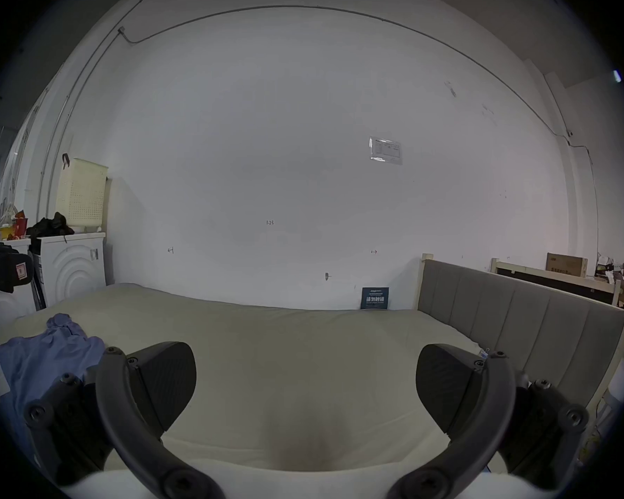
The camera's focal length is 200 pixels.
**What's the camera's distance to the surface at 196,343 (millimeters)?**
579 mm

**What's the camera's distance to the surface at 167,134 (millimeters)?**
959 mm

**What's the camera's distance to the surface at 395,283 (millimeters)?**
1161 mm

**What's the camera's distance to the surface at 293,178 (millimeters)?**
1063 mm

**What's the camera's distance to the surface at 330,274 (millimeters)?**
1125 mm

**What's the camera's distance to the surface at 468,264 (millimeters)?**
1211 mm

